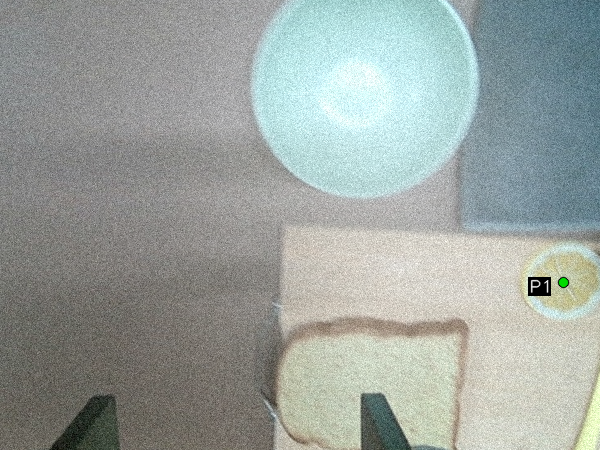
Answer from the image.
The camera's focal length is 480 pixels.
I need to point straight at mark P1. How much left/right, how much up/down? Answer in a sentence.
Move the gripper 23 centimeters right and 0 centimeters up.
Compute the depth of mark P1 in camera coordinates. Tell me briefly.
34 centimeters.
